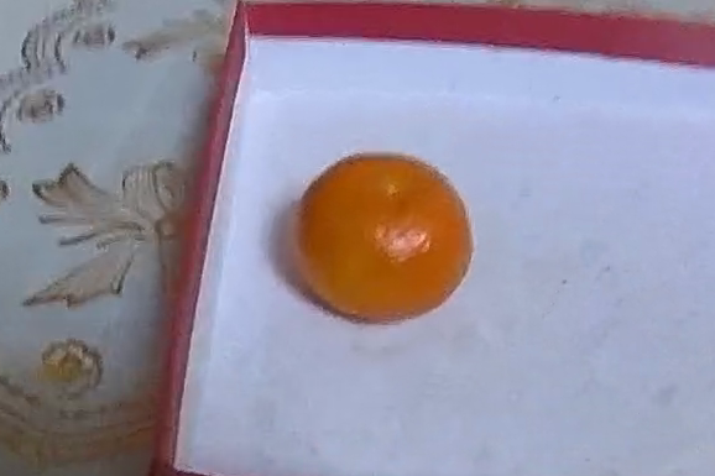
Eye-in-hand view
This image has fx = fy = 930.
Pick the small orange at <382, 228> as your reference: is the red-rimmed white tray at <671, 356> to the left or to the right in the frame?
right

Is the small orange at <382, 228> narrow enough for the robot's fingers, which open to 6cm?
yes

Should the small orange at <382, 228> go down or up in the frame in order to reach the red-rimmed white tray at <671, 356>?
down

